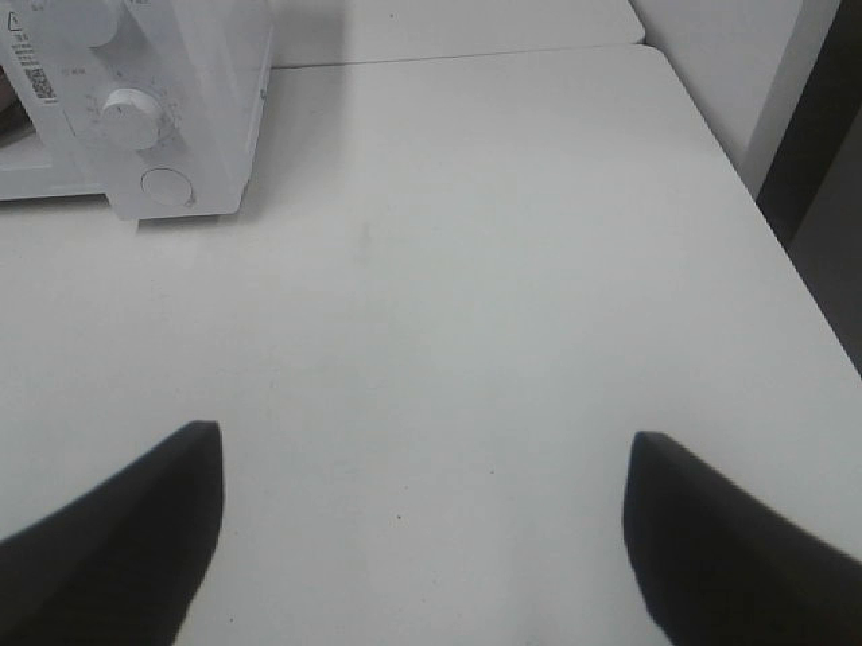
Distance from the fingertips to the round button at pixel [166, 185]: 43.7 cm.
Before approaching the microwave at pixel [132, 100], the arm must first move 18.4 cm to the left and 3.6 cm up.
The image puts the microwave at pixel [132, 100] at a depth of 43.4 cm.
